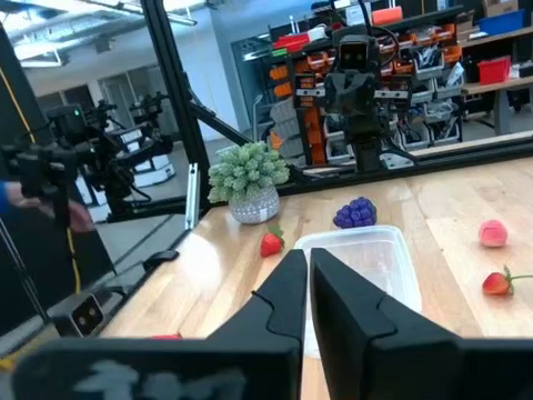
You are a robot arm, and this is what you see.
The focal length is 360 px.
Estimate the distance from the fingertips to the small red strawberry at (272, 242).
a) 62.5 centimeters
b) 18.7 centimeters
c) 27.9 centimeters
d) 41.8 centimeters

d

